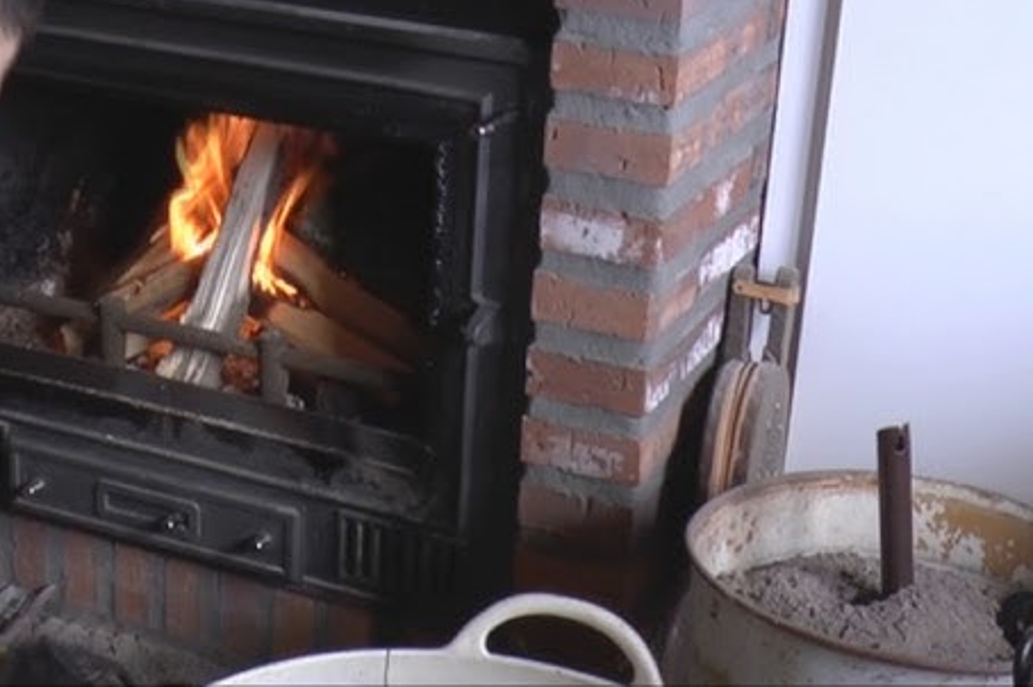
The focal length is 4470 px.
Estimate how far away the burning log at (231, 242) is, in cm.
398.3
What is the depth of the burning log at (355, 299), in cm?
397.4
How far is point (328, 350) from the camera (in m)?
3.963
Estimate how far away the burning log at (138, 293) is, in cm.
404.7
